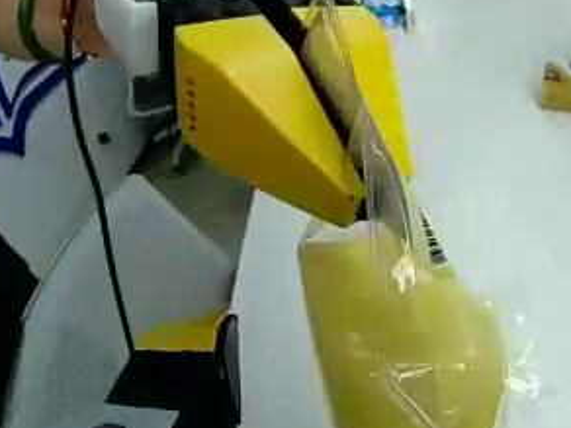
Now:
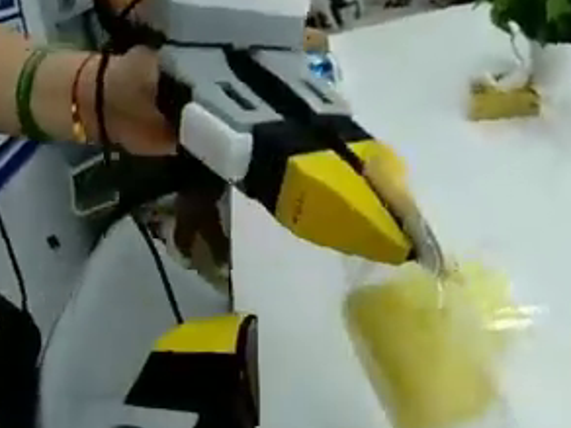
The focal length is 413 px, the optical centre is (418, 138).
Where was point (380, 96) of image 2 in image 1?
[452, 55]
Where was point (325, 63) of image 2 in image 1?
[401, 6]
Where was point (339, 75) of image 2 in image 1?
[413, 22]
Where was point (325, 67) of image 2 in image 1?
[400, 10]
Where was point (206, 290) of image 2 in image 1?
[214, 256]
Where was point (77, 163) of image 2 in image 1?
hidden
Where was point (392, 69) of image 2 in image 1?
[470, 27]
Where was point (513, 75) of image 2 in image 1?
out of view
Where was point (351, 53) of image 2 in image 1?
out of view
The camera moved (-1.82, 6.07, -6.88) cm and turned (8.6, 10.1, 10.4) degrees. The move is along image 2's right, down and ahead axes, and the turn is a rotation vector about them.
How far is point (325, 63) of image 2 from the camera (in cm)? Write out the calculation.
In image 1: (401, 6)
Lens distortion: small
With the camera's turn undone = (401, 6) rotated by (-8.6, -10.1, -10.4) degrees = (311, 81)
Parallax in y = 81 − 63 = 18 px
Pixels from centre = 81 − 138 = -57 px
Depth = (focal length × move down − pixels from centre × move ahead) / parallax = (413 × 6.07 − (-57) × (-6.88)) / 18 = (2506.91 − 392.16) / 18 = 2114.75 / 18 = 117.5 cm
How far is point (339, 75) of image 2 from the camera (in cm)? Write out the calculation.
In image 1: (413, 22)
Lens distortion: small
With the camera's turn undone = (413, 22) rotated by (-8.6, -10.1, -10.4) degrees = (325, 94)
Parallax in y = 94 − 75 = 19 px
Pixels from centre = 94 − 138 = -44 px
Depth = (focal length × move down − pixels from centre × move ahead) / parallax = (413 × 6.07 − (-44) × (-6.88)) / 19 = (2506.91 − 302.72) / 19 = 2204.19 / 19 = 116.0 cm
